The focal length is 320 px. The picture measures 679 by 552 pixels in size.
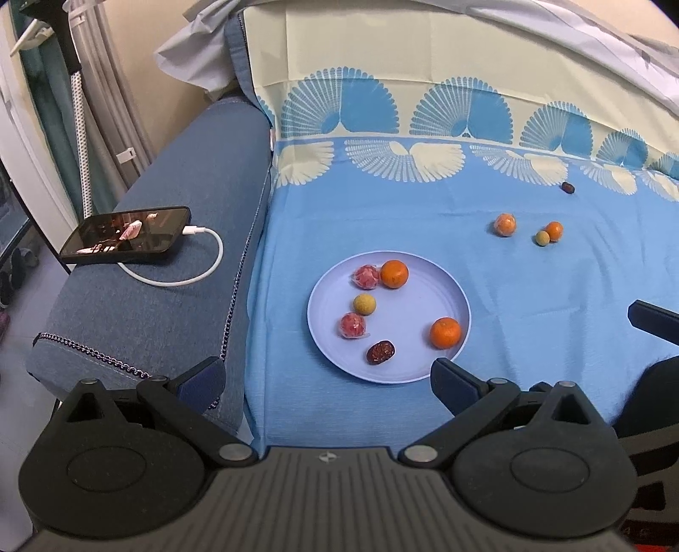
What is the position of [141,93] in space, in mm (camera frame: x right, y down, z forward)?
(-599, -603, 735)

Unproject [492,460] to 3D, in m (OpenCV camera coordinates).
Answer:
(0.034, 0.037, 0.053)

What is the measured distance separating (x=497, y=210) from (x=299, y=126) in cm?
44.7

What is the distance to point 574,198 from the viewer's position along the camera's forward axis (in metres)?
0.525

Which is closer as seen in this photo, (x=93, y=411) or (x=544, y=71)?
(x=93, y=411)

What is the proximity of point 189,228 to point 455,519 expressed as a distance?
0.314 metres

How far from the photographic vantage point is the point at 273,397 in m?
0.328

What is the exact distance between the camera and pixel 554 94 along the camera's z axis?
547mm

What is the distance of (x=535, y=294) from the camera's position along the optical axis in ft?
1.276

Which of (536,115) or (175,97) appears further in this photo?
(175,97)

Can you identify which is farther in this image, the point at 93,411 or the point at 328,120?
the point at 328,120

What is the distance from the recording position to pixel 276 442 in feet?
0.976

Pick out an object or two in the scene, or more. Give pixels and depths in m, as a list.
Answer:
- dark date (381, 351): 0.341 m
- lilac plate (446, 293): 0.399 m
- small green-yellow fruit (542, 237): 0.444 m
- phone (127, 240): 0.274 m
- small yellow fruit (364, 304): 0.387 m

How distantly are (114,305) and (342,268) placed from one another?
28.8 cm

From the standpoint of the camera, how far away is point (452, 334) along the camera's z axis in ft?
1.111

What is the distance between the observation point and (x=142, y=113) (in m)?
0.783

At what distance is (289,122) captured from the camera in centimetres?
62.6

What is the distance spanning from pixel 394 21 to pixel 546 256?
0.564 m
